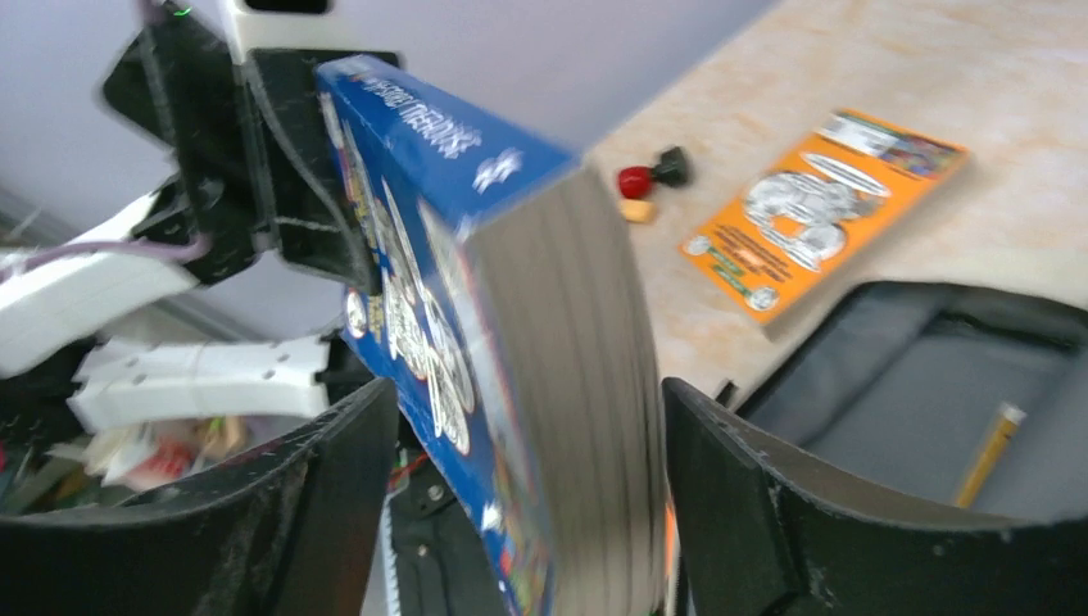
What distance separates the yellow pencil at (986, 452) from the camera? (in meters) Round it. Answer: In this image, the depth of the yellow pencil at (986, 452) is roughly 0.31 meters.
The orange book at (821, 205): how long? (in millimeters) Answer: Taking its longest dimension, the orange book at (821, 205) measures about 205 millimeters.
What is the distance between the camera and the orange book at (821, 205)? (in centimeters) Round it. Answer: In camera coordinates, the orange book at (821, 205) has a depth of 45 centimeters.
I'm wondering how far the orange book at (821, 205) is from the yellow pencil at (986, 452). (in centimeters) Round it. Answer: The segment joining the yellow pencil at (986, 452) and the orange book at (821, 205) has a length of 22 centimeters.
